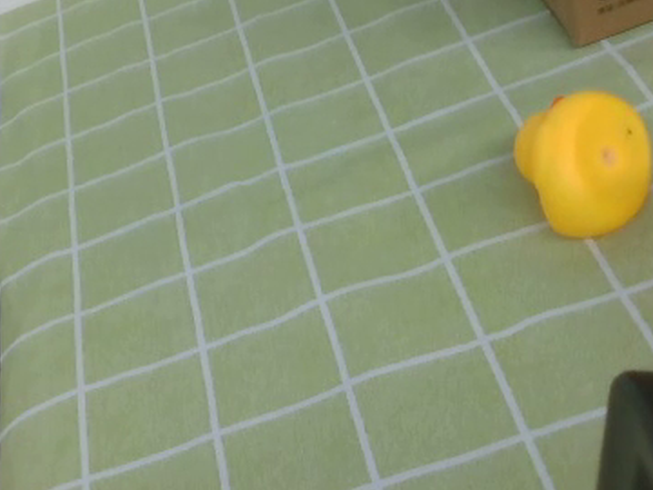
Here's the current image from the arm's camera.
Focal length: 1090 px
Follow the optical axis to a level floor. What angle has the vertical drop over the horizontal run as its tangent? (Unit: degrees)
44

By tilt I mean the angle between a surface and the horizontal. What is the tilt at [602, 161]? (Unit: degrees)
50

